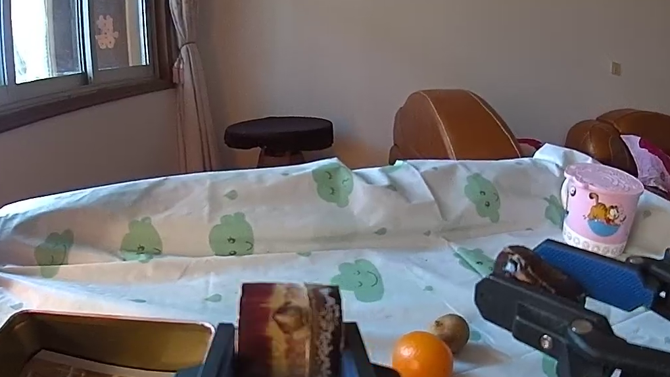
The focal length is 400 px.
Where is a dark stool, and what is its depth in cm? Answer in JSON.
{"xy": [281, 137], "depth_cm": 201.5}
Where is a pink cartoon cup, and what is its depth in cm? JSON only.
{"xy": [599, 197], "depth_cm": 32.4}
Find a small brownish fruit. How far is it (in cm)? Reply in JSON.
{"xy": [449, 327], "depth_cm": 24.3}
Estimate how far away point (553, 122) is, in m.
2.145
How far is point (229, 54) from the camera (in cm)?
239.0
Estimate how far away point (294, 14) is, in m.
2.226
